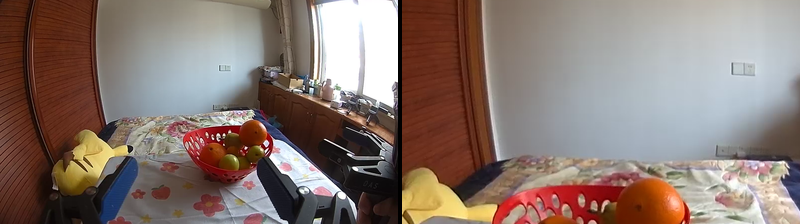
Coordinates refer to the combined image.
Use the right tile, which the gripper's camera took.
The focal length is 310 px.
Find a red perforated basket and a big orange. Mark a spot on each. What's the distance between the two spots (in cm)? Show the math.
Red perforated basket: pixel (522, 211), depth ≈ 42.7 cm
Big orange: pixel (650, 210), depth ≈ 33.2 cm
Difference in the image plane ≈ 17.4 cm
Depth difference = 42.7 − 33.2 = 9.5 cm
Distance = √(difference in the image plane² + depth difference²) = √(17.4² + 9.5²) = 19.8 cm
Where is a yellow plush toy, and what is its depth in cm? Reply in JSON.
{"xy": [412, 211], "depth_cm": 69.8}
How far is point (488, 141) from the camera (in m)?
2.396
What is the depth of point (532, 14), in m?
2.090
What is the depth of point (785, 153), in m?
2.098
